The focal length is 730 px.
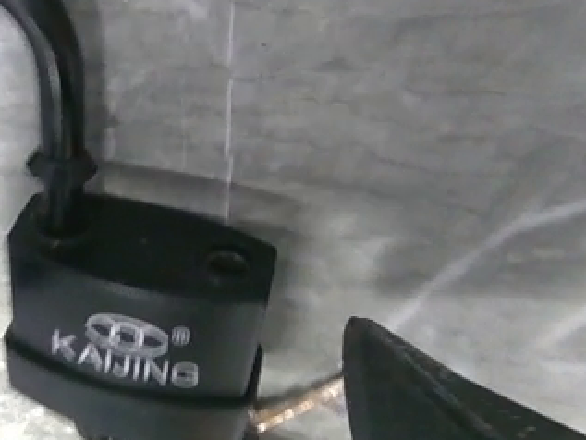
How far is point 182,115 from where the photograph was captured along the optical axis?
0.136 meters

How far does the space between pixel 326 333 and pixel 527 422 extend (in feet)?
0.269

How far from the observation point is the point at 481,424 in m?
0.094

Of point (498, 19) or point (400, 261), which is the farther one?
point (400, 261)

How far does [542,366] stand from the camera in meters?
0.177

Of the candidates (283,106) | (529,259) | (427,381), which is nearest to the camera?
(427,381)

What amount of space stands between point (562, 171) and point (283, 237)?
0.177 feet

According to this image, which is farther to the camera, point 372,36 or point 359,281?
point 359,281

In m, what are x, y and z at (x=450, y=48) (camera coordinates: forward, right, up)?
(0.124, 0.025, 0.028)

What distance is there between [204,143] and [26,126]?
1.42 inches

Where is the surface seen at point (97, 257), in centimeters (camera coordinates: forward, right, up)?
(13.6, -3.8, -0.7)

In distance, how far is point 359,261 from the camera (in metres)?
0.158

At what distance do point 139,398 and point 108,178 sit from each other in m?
0.046

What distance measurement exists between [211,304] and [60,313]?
32mm

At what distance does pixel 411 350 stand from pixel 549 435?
1.37 inches

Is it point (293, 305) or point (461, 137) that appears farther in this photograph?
point (293, 305)

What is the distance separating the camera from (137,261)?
0.451ft

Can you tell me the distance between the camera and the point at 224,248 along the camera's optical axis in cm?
14.5

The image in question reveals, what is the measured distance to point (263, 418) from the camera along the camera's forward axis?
7.85 inches

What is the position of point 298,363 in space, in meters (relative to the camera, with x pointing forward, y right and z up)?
(0.184, 0.001, -0.036)

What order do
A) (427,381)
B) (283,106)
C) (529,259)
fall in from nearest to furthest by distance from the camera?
(427,381)
(283,106)
(529,259)

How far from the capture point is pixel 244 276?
141 mm

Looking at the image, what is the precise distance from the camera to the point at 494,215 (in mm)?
147
